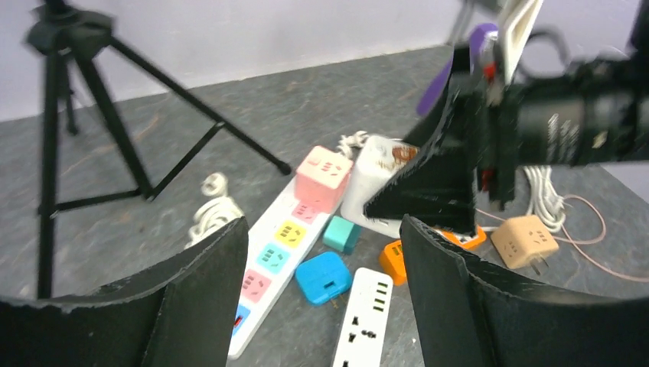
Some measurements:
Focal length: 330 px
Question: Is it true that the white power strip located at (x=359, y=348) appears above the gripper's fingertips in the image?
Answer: no

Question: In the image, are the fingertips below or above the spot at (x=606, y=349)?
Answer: above

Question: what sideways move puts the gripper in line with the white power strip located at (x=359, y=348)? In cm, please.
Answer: right by 3.4 centimeters

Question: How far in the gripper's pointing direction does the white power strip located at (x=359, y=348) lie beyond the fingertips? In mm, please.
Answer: roughly 11 millimeters

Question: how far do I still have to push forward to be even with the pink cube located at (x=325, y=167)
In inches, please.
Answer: roughly 8.6 inches

